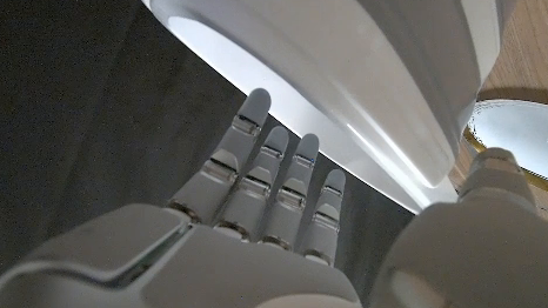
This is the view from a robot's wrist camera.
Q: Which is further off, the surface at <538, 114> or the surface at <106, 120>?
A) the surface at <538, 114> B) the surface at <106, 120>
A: B) the surface at <106, 120>
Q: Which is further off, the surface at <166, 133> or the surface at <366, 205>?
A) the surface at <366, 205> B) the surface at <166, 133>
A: A) the surface at <366, 205>
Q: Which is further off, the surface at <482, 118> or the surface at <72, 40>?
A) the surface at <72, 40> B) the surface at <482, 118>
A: A) the surface at <72, 40>
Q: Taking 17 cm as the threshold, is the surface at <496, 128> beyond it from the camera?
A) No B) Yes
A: B) Yes
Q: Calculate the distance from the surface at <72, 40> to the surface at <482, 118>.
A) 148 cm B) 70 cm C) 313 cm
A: B) 70 cm
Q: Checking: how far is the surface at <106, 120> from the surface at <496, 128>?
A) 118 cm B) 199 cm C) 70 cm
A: C) 70 cm
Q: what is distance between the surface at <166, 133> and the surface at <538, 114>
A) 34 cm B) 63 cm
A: B) 63 cm
